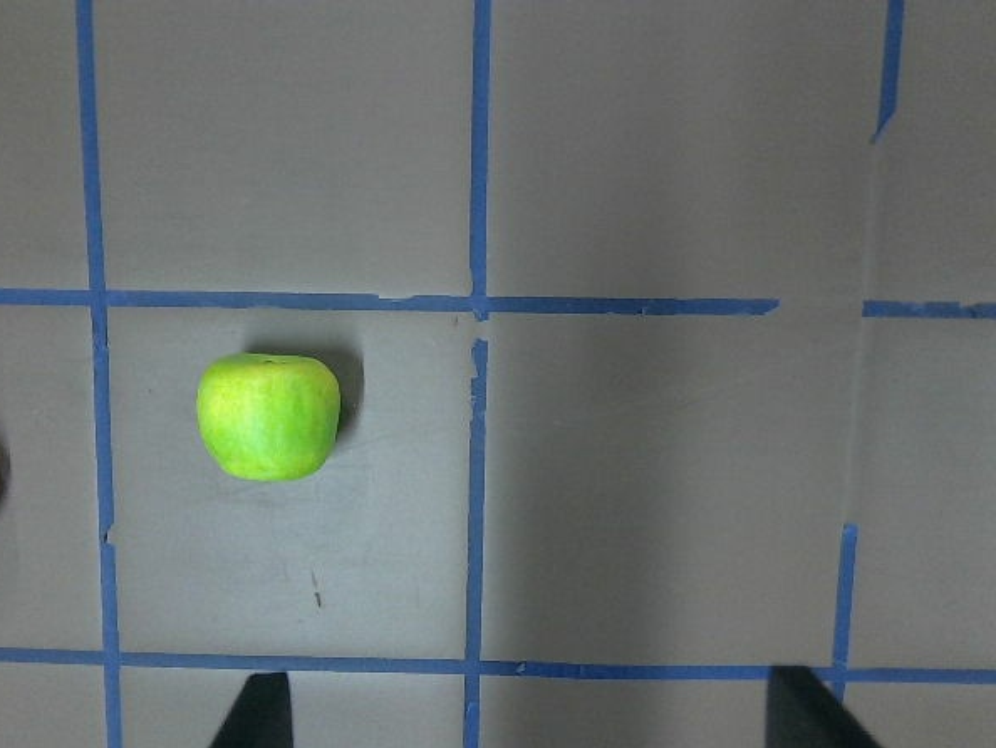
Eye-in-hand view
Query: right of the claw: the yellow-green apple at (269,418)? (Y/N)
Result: N.
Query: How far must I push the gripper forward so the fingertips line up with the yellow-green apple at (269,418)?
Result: Close to 0.264 metres.
